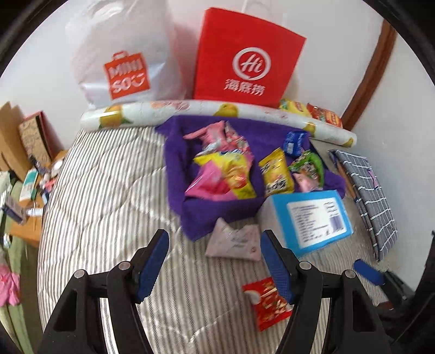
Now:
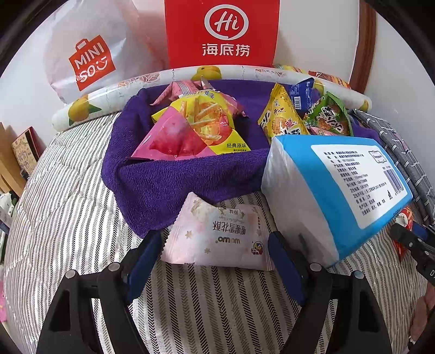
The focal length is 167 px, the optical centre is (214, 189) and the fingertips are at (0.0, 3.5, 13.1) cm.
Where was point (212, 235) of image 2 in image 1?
[231, 243]
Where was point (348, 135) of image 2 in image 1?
[318, 185]
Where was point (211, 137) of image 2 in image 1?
[234, 185]
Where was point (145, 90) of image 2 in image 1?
[177, 119]
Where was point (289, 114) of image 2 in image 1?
[282, 170]
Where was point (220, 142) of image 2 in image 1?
[239, 188]
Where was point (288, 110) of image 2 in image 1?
[282, 167]
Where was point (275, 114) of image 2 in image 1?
[273, 169]
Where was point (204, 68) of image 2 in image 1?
[226, 106]
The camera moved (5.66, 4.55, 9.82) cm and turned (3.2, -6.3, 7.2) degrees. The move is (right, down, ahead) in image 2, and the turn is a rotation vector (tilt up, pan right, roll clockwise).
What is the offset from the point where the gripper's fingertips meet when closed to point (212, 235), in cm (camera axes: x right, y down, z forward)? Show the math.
Same point in image 1: (231, 243)
Lens distortion: small
Without the rotation = (231, 243) rotated by (-3.2, 6.3, -7.2) degrees = (258, 251)
Shift in x = 258 - 212 = 46 px
Pixels from centre = 258 - 214 = 44 px
Depth = (focal length * move right - pixels from centre * move ahead) / shift = (167 * 5.66 - 44 * 9.82) / 46 = (945.22 - 432.08) / 46 = 513.14 / 46 = 11.2 cm
Right of the camera = (x - centre x) * depth / focal length = (212 - 214) * 11.2 / 167 = -0.1 cm
Down from the camera = (y - centre y) * depth / focal length = (235 - 189) * 11.2 / 167 = 3.1 cm
Offset = (right, down, depth) - fingertips = (-0.1, 3.1, 11.2) - (0.0, 3.5, 13.1) = (-0.1, -0.4, -1.9) cm
Would the fingertips close on that exact spot? yes
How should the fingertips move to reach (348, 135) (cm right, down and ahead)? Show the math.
Same point in image 1: (318, 185)
Lens distortion: too large to triangulate
Estimated depth: about 15.8 cm
Right of the camera: about 17.6 cm
Down from the camera: about -7.0 cm
Offset = (right, down, depth) - fingertips = (17.6, -7.0, 15.8) - (0.0, 3.5, 13.1) = (17.6, -10.5, 2.7) cm
Would the fingertips close on that exact spot? no
